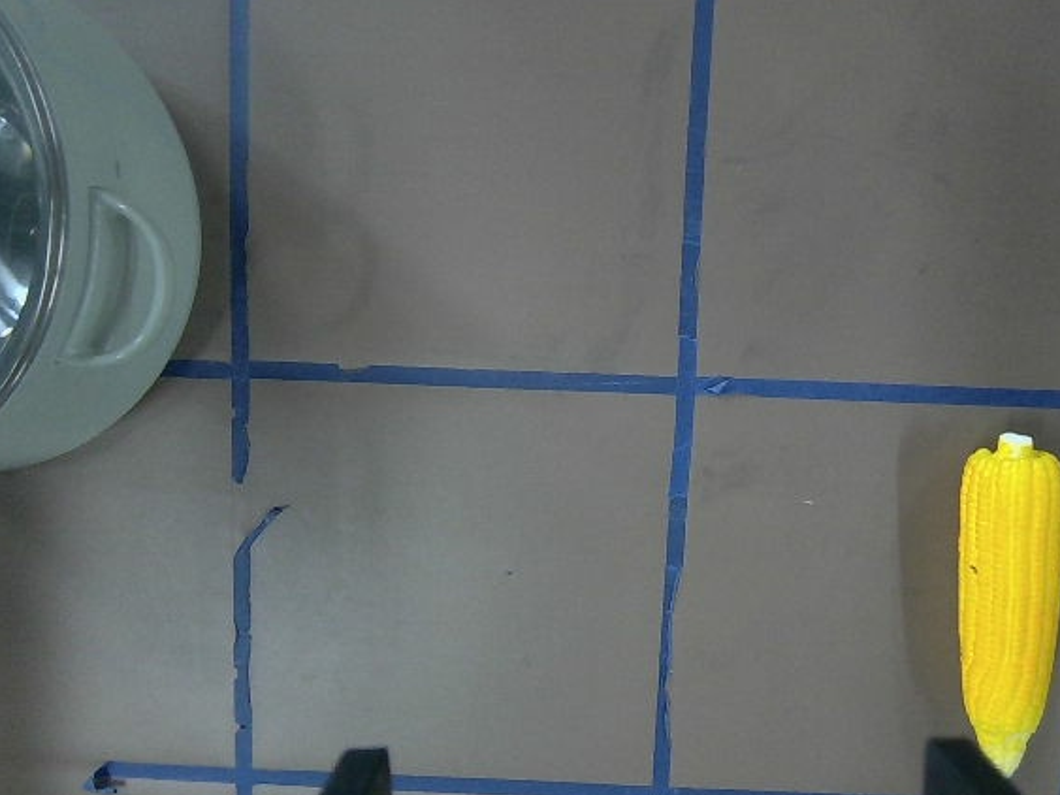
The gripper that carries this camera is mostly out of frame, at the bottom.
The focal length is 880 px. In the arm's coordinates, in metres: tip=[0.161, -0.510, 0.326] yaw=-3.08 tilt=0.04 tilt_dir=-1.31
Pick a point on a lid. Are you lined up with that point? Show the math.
Lid: at (8, 243)
Going straight down, the gripper lands at: (618, 512)
Gap right in the image ≈ -0.296 m
Gap up in the image ≈ 0.145 m
Image right, in the arm's axes = (cos(yaw), sin(yaw)) = (cos(-3.08), sin(-3.08)) = (-0.998, -0.062)
Image up, in the arm's axes = (-sin(yaw), cos(yaw)) = (0.062, -0.998)
Move = gap right * image right + gap up * image up = -0.296 * (-0.998, -0.062) + 0.145 * (0.062, -0.998) = (0.304, -0.126) m
Goal = tip + move = (0.161, -0.510) + (0.304, -0.126) = (0.465, -0.636) m
Length of the move = sqrt(0.304^2 + (-0.126)^2) = 0.329 m
Lined up (within 0.02 m)? 0.329 >= 0.02, so no
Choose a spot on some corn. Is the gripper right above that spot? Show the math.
Corn: at (1011, 488)
Going straight down, the gripper lands at: (618, 512)
Gap right in the image ≈ 0.195 m
Gap up in the image ≈ 0.014 m
Image right, in the arm's axes = (cos(yaw), sin(yaw)) = (cos(-3.08), sin(-3.08)) = (-0.998, -0.062)
Image up, in the arm's axes = (-sin(yaw), cos(yaw)) = (0.062, -0.998)
Move = gap right * image right + gap up * image up = 0.195 * (-0.998, -0.062) + 0.014 * (0.062, -0.998) = (-0.194, -0.026) m
Goal = tip + move = (0.161, -0.510) + (-0.194, -0.026) = (-0.033, -0.536) m
Length of the move = sqrt((-0.194)^2 + (-0.026)^2) = 0.196 m
Lined up (within 0.02 m)? 0.196 >= 0.02, so no
